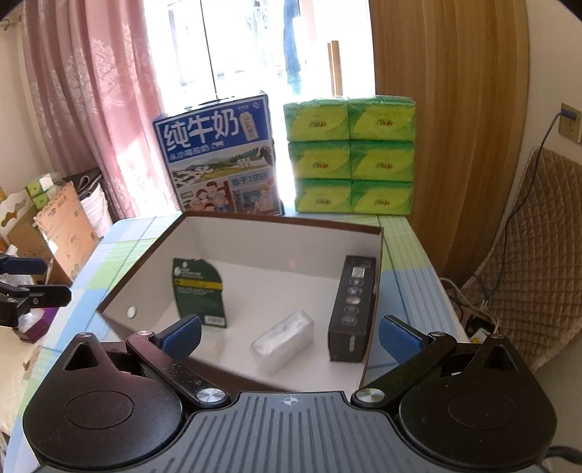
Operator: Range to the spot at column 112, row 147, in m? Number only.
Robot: 1.252
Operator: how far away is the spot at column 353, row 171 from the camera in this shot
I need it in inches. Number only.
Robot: 21.0
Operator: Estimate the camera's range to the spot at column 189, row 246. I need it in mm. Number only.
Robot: 482
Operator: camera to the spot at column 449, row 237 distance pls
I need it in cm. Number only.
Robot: 78.4
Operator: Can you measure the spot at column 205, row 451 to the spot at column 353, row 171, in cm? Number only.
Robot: 55.3
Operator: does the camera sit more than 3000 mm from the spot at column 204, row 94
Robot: no
